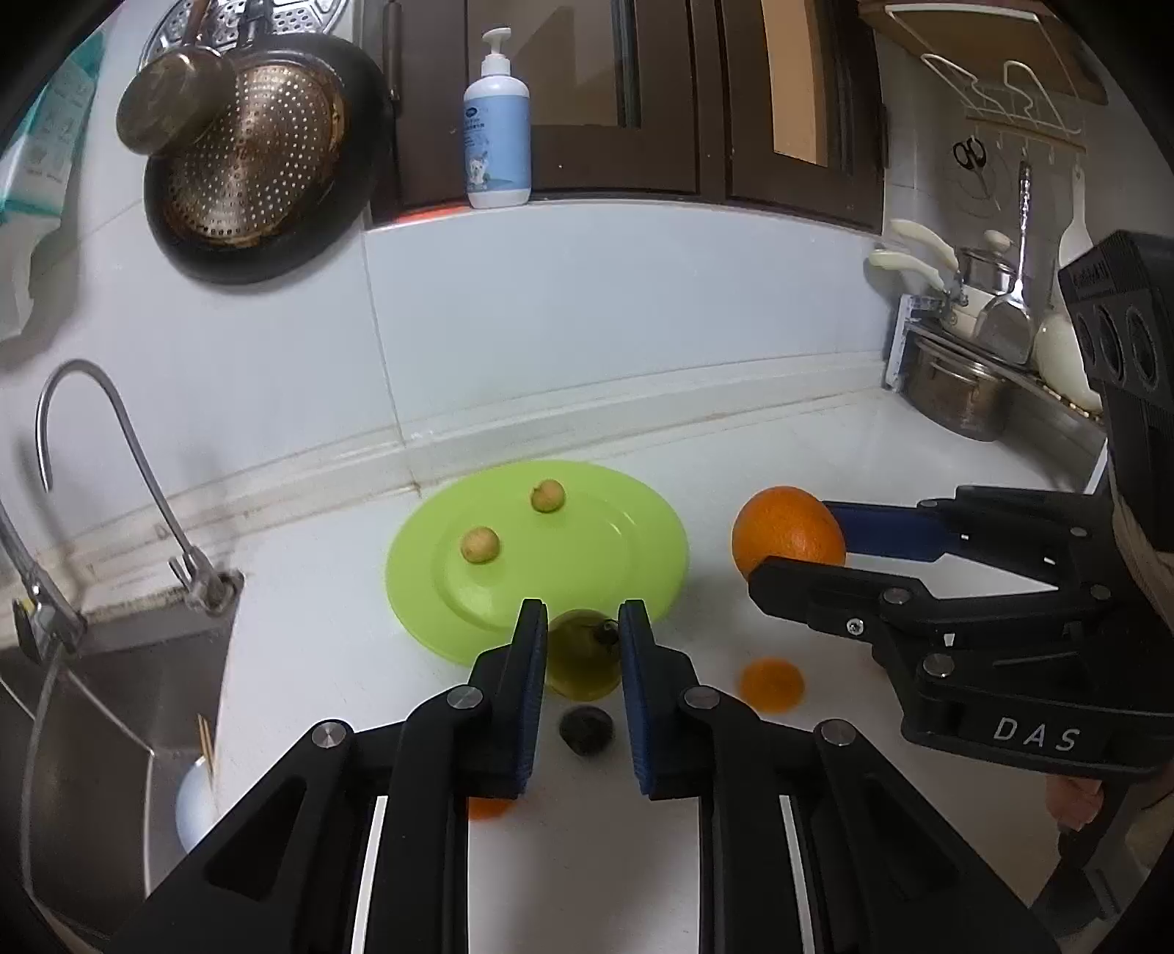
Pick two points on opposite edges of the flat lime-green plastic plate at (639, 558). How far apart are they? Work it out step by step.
Real span: about 22.1 cm
Edges: (384, 588), (678, 518)
Span in pixels = sqrt((678 - 384)^2 + (588 - 518)^2) = 302 px
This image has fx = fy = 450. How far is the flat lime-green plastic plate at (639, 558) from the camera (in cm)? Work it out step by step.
Depth = focal length * real span / span in pixels = 450 * 22.1 / 302 = 32.9 cm
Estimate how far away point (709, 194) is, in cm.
43.4
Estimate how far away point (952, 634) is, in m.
0.073
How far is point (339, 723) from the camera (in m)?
0.067
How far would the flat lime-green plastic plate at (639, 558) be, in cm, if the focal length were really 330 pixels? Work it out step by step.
Depth = focal length * real span / span in pixels = 330 * 22.1 / 302 = 24.1 cm
